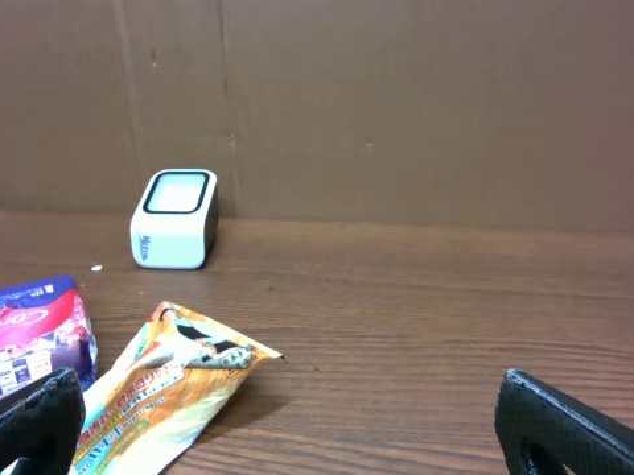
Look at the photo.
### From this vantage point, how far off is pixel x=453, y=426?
0.311 m

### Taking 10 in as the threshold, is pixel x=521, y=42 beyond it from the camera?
yes

